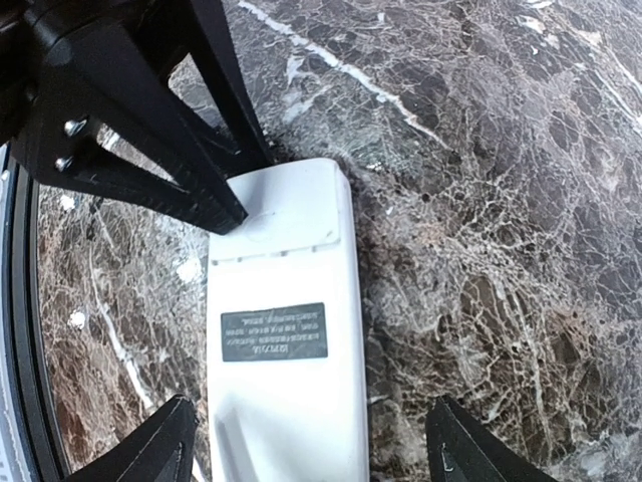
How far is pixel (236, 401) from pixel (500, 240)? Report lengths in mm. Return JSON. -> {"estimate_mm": 106}
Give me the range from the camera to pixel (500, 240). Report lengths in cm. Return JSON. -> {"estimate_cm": 11.1}
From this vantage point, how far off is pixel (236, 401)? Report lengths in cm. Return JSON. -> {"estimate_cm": 10.2}
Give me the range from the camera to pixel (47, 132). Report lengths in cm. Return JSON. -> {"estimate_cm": 7.6}
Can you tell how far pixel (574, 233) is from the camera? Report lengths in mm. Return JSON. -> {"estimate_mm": 103}
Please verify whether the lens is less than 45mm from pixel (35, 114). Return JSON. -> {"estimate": false}
